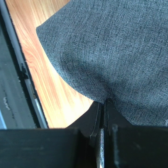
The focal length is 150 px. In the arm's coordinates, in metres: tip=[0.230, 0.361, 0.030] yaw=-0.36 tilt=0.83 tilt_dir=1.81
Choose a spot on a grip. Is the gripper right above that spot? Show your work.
Grip: pixel (105, 105)
Where the gripper would land: (106, 98)
Offset right in the picture ≈ 0.019 m
Offset up in the picture ≈ 0.007 m (as if seen from straight overhead; perspective puts the point's pixel below the landing spot)
Picture right, in the arm's axes = (cos(yaw), sin(yaw)) = (cos(-0.36), sin(-0.36)) = (0.936, -0.352)
Picture up, in the arm's axes = (-sin(yaw), cos(yaw)) = (0.352, 0.936)
Move = offset right × picture right + offset up × picture up = 0.019 × (0.936, -0.352) + 0.007 × (0.352, 0.936) = (0.020, 0.000) m
Target = tip + move = (0.230, 0.361) + (0.020, 0.000) = (0.250, 0.361) m
Distance to move = √(0.020² + 0.000²) = 0.02000 m
Lined up (within 0.02 m)? 0.02000 ≥ 0.02, so no
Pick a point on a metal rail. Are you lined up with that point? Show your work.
Metal rail: pixel (8, 70)
Where the gripper would land: (106, 98)
Offset right in the picture ≈ -0.221 m
Offset up in the picture ≈ 0.013 m
Picture right, in the arm's axes = (cos(yaw), sin(yaw)) = (cos(-0.36), sin(-0.36)) = (0.936, -0.352)
Picture up, in the arm's axes = (-sin(yaw), cos(yaw)) = (0.352, 0.936)
Move = offset right × picture right + offset up × picture up = -0.221 × (0.936, -0.352) + 0.013 × (0.352, 0.936) = (-0.202, 0.090) m
Target = tip + move = (0.230, 0.361) + (-0.202, 0.090) = (0.028, 0.451) m
Distance to move = √((-0.202)² + 0.090²) = 0.221 m
Lined up (within 0.02 m)? 0.221 ≥ 0.02, so no
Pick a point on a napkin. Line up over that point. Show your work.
Napkin: pixel (151, 52)
Where the gripper would land: (106, 98)
Offset right in the picture ≈ 0.046 m
Offset up in the picture ≈ 0.047 m
Picture right, in the arm's axes = (cos(yaw), sin(yaw)) = (cos(-0.36), sin(-0.36)) = (0.936, -0.352)
Picture up, in the arm's axes = (-sin(yaw), cos(yaw)) = (0.352, 0.936)
Move = offset right × picture right + offset up × picture up = 0.046 × (0.936, -0.352) + 0.047 × (0.352, 0.936) = (0.060, 0.028) m
Target = tip + move = (0.230, 0.361) + (0.060, 0.028) = (0.290, 0.389) m
Distance to move = √(0.060² + 0.028²) = 0.066 m
Lined up before the move (within 0.02 m)? 0.066 ≥ 0.02, so no
